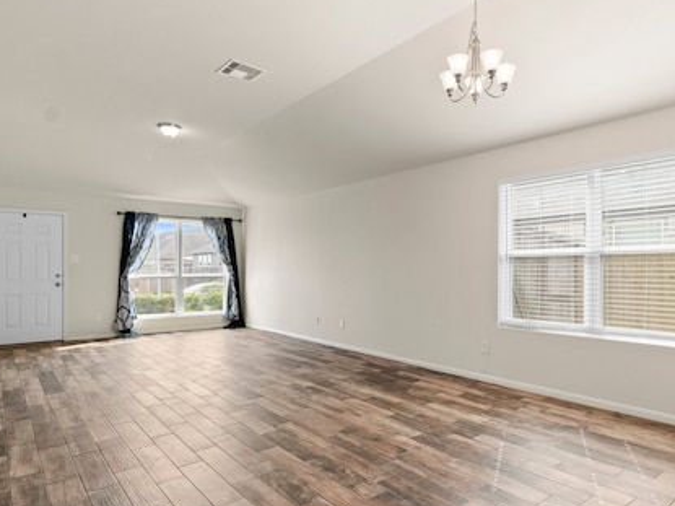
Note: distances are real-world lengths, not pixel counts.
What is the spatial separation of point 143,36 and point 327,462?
3.18m

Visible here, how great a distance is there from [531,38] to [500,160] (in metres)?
1.58

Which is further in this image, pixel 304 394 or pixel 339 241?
pixel 339 241

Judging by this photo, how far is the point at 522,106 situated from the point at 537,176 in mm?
727

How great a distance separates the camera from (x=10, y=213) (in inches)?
294

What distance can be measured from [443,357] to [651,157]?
9.24 ft

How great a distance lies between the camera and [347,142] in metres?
5.33

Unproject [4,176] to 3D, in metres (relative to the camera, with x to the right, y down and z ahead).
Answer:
(-4.61, -1.05, 7.11)

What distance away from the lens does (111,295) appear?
816cm

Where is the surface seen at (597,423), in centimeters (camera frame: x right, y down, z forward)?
(194, 127, 315)

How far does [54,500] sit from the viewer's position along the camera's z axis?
245 cm

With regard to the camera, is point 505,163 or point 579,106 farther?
point 505,163

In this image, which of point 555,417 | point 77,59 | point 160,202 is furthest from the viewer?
point 160,202

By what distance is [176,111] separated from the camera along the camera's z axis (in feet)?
16.9

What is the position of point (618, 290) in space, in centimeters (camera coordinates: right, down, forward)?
(234, 31, 355)

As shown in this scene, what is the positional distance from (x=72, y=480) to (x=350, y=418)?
1771mm

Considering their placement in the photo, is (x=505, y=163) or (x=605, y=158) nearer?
(x=605, y=158)

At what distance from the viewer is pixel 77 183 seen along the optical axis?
7.59 metres

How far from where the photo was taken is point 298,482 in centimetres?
250

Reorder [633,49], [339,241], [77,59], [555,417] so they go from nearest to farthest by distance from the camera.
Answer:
[633,49], [555,417], [77,59], [339,241]

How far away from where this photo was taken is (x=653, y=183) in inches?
132

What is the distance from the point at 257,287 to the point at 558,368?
6.13 m

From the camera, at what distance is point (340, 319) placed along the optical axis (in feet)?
21.9
